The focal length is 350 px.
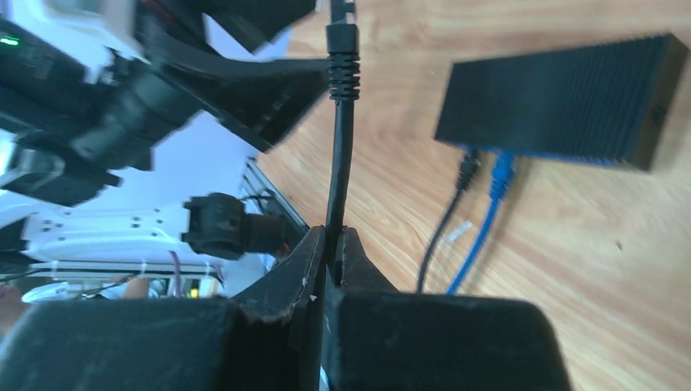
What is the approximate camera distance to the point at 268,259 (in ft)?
1.95

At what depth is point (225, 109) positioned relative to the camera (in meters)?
0.22

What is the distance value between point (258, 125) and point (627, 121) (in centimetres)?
21.2

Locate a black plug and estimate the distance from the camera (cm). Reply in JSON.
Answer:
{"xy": [467, 169], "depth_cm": 26.9}

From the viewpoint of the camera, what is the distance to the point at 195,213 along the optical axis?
483 mm

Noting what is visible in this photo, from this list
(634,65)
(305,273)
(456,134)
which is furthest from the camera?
(456,134)

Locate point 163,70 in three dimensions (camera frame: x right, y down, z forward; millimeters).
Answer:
(-93, -64, 181)

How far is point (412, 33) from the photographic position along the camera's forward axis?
1.225ft

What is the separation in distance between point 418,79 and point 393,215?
0.14 meters

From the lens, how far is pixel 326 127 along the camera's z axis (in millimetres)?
513

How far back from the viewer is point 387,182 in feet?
1.22

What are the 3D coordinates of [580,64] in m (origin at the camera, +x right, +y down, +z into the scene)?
(0.137, -0.074, 0.198)

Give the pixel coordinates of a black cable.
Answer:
(336,171)

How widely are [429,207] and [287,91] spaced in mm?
164

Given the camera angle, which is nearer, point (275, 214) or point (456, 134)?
point (456, 134)

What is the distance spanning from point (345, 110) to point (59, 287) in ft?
2.14

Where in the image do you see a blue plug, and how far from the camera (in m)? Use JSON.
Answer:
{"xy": [499, 169], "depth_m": 0.243}

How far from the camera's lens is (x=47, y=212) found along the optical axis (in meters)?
0.44

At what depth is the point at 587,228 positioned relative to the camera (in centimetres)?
20.6

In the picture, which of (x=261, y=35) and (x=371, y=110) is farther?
(x=371, y=110)
